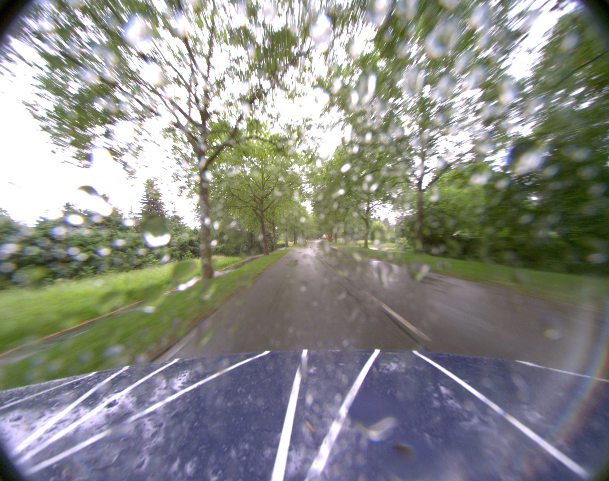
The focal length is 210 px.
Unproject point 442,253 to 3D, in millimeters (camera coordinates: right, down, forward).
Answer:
(14909, 1156, 23383)

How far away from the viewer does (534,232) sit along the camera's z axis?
1299cm

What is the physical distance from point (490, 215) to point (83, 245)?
3457 cm

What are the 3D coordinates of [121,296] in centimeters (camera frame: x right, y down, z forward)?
(-1045, 302, 1211)

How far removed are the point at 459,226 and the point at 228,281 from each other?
2276 centimetres

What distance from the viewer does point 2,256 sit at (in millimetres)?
14566

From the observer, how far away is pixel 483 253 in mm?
19422

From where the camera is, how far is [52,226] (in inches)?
682

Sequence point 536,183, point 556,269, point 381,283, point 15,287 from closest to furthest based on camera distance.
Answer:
point 381,283 → point 556,269 → point 536,183 → point 15,287

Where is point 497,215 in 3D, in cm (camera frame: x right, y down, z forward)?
(1435, -208, 1598)

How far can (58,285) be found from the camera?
15.8 meters

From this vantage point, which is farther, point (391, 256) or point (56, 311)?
point (391, 256)

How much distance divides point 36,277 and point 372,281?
2325cm

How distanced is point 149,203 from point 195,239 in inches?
433

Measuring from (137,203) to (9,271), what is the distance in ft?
81.7

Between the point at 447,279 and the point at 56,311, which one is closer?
the point at 447,279

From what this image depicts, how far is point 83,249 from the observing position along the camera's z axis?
1931 centimetres

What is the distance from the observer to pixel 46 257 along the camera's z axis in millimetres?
16824

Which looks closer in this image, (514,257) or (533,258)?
(533,258)

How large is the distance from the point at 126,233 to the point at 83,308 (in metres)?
18.1

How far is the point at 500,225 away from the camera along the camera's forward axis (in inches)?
580

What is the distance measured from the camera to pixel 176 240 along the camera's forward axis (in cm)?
3093

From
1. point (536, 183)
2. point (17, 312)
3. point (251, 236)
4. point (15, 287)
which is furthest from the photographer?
point (251, 236)
